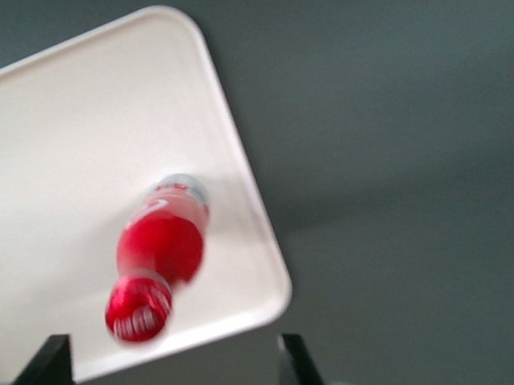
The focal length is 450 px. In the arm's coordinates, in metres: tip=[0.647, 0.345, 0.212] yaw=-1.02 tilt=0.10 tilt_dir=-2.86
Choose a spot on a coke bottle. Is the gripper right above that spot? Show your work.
Coke bottle: pixel (156, 255)
Spot straight below the gripper: (182, 269)
Error right in the picture ≈ -0.014 m
Error up in the picture ≈ 0.008 m
Picture right, in the arm's axes = (cos(yaw), sin(yaw)) = (cos(-1.02), sin(-1.02)) = (0.523, -0.852)
Picture up, in the arm's axes = (-sin(yaw), cos(yaw)) = (0.852, 0.523)
Move = error right · picture right + error up · picture up = -0.014 · (0.523, -0.852) + 0.008 · (0.852, 0.523) = (-0.001, 0.016) m
New position = tip + move = (0.647, 0.345) + (-0.001, 0.016) = (0.646, 0.361) m
Length of the move = √((-0.001)² + 0.016²) = 0.016 m
Lined up (within 0.02 m)? 0.016 < 0.02, so yes
